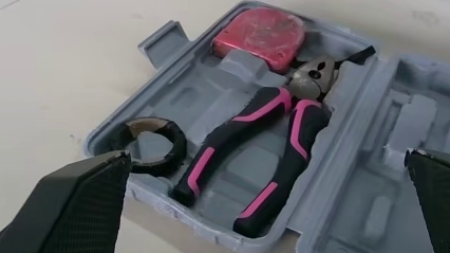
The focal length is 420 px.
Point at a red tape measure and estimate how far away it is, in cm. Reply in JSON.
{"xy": [261, 34], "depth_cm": 31.2}
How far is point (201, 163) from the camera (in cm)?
21.9
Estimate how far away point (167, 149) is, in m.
0.24
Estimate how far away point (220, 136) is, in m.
0.24
